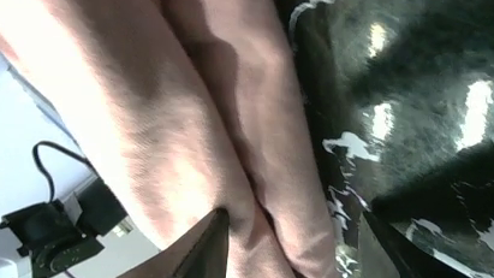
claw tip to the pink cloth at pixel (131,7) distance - 0.081 meters
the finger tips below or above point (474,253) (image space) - above
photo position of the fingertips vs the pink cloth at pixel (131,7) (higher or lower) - lower
